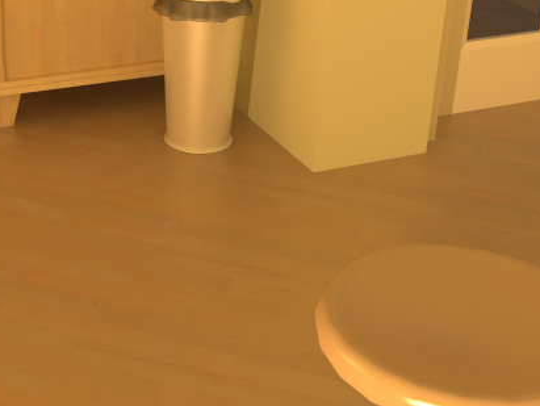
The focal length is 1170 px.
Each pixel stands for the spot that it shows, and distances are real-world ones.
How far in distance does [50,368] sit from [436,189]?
1.16 m

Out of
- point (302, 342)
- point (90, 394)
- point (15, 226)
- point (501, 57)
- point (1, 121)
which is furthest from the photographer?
point (501, 57)

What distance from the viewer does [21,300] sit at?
92.0 inches

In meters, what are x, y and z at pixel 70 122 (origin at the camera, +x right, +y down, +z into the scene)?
(-0.54, -0.22, 3.11)

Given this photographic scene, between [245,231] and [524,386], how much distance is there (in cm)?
141

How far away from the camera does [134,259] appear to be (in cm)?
251

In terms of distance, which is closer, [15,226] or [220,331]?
[220,331]

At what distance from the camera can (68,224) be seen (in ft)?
8.61

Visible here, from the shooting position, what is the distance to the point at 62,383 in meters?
2.11

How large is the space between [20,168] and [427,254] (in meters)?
1.57

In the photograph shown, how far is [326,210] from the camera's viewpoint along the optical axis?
9.08 feet

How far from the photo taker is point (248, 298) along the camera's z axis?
241 cm

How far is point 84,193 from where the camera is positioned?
2758mm

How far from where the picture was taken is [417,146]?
3071mm

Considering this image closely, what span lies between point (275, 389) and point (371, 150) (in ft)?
3.31

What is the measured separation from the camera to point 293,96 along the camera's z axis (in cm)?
297

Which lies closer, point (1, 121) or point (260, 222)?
point (260, 222)

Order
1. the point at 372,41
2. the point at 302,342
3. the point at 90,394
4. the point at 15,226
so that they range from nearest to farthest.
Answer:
the point at 90,394 < the point at 302,342 < the point at 15,226 < the point at 372,41

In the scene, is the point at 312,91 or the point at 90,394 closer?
the point at 90,394

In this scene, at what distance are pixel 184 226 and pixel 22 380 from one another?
0.65 metres

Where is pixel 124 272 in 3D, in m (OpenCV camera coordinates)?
(-0.31, 0.15, 2.46)

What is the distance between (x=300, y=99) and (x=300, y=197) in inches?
10.9

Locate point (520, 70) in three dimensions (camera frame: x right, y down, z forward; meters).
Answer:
(0.72, -0.38, 3.38)
